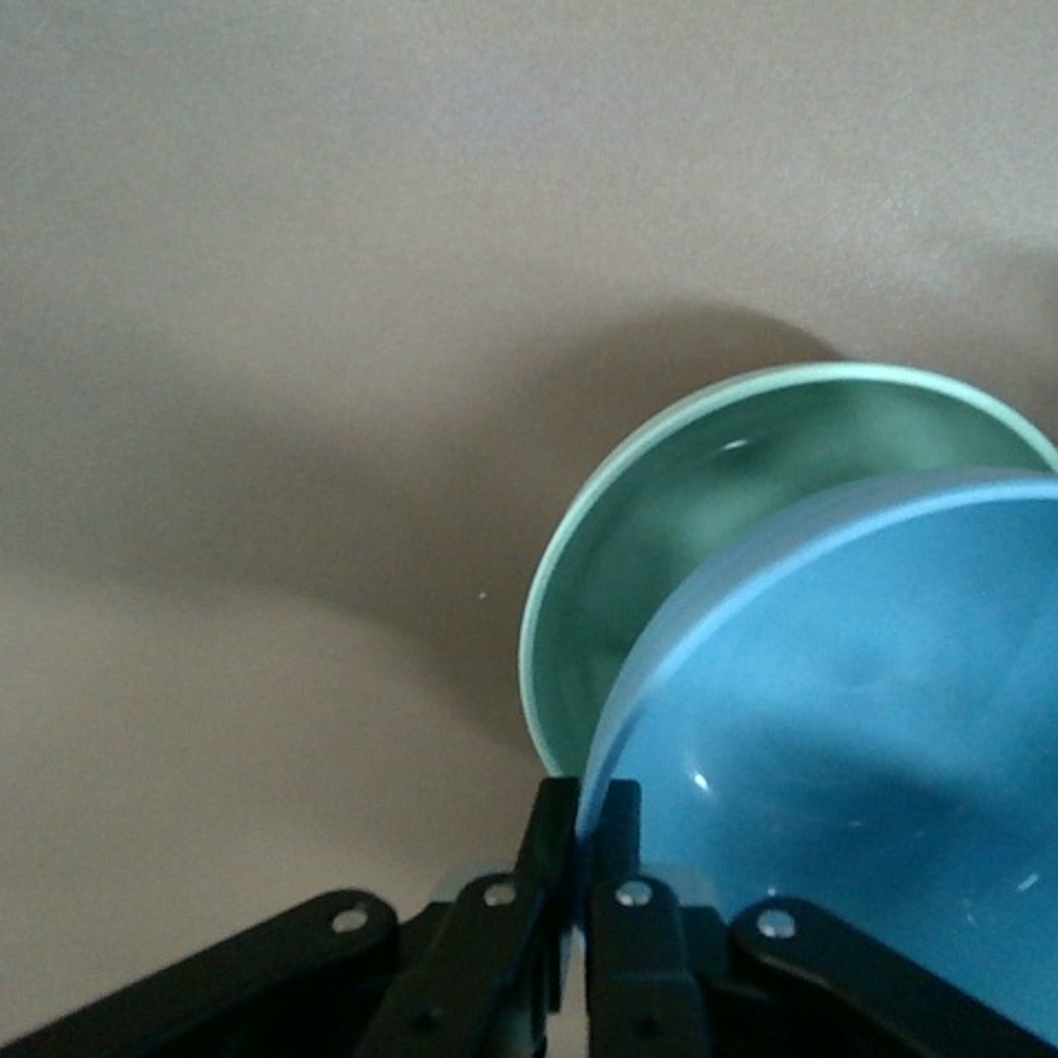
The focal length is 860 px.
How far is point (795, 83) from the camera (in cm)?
19.5
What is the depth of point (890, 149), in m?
0.203
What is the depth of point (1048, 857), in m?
0.182
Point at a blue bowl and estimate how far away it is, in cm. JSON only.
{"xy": [968, 749], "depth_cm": 19.1}
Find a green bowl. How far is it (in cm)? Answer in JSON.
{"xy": [691, 530], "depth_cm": 22.2}
